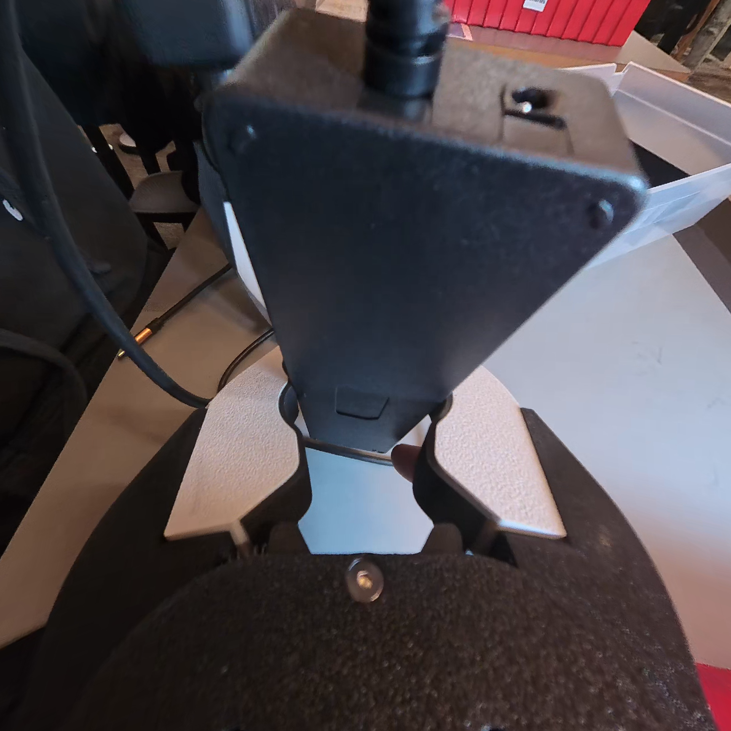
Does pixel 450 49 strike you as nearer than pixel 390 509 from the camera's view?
Yes

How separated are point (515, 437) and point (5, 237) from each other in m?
0.297

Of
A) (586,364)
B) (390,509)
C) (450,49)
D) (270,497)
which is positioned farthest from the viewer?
(586,364)

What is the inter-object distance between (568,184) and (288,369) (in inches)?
2.95

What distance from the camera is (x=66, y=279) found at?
0.207 meters

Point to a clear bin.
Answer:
(672, 118)

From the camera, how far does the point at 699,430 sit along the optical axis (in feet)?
0.785

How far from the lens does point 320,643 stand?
4.3cm

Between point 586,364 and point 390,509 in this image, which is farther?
point 586,364

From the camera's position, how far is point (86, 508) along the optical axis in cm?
17.6

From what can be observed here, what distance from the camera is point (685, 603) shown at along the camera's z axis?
0.584 feet

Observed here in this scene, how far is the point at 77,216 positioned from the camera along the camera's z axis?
0.224 m

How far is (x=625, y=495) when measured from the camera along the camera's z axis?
208 millimetres

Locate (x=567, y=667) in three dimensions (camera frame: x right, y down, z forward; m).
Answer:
(0.027, 0.040, 0.041)

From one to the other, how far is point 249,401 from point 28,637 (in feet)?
0.568

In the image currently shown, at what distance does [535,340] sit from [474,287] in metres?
0.261

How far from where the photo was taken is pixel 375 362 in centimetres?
7.7

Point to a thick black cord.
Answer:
[403,59]

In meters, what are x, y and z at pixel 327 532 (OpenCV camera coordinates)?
(-0.022, 0.099, 0.181)
